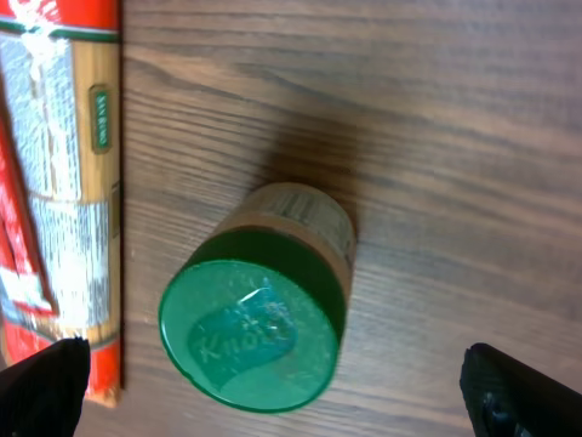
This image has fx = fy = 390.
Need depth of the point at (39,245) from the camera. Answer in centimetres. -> ~20.9 cm
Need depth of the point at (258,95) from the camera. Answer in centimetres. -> ~18.5 cm
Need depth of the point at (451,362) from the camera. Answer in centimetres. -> ~21.8 cm
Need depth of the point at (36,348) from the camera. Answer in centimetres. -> ~24.6 cm
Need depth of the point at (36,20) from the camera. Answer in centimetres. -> ~15.8 cm
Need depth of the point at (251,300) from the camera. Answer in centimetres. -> ~12.7 cm
